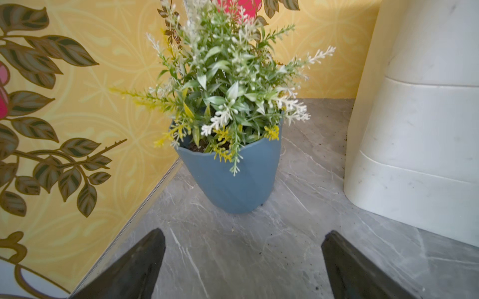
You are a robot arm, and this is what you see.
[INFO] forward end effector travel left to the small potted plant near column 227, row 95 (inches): 2.6
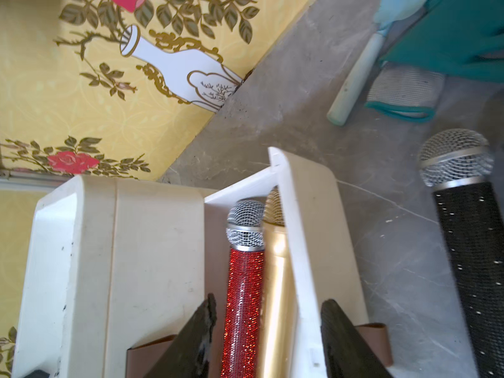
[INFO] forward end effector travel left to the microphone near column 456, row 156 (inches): 3.9
